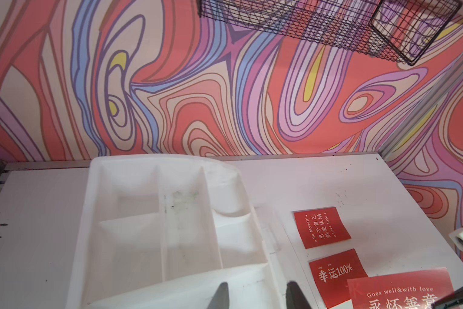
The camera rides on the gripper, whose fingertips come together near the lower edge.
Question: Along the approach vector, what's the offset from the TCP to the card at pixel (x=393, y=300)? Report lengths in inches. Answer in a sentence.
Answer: Moving straight along its axis, the tool tip reaches the level of the card at pixel (x=393, y=300) after 5.5 in.

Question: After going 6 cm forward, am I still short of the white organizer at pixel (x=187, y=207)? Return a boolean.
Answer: True

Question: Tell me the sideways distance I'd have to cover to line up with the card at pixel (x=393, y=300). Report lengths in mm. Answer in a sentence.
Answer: Measured left/right from the fingertips, the card at pixel (x=393, y=300) sits 211 mm right.

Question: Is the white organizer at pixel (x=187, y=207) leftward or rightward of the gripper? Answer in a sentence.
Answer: The white organizer at pixel (x=187, y=207) is positioned to the gripper's left.

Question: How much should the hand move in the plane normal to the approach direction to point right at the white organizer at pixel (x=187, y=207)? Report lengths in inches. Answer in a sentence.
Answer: To line the gripper up with the white organizer at pixel (x=187, y=207) in its own frame, it should move 3.5 in left and 2.3 in down.

